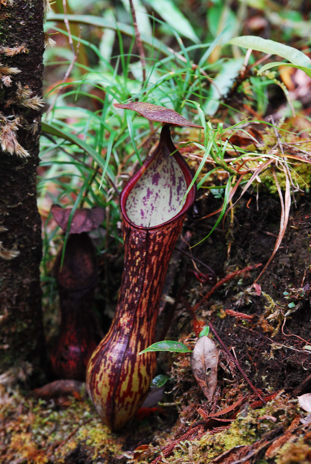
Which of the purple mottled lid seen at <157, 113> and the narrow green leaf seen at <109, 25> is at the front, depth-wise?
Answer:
The purple mottled lid
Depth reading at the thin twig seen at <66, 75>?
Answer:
9.6 inches
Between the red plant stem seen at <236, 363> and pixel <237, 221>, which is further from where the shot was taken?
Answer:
Pixel <237, 221>
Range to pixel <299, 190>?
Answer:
8.3 inches
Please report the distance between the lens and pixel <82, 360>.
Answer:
10.2 inches
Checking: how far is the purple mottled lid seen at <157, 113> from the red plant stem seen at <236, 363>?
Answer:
4.9 inches
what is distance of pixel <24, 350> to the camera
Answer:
10.4 inches
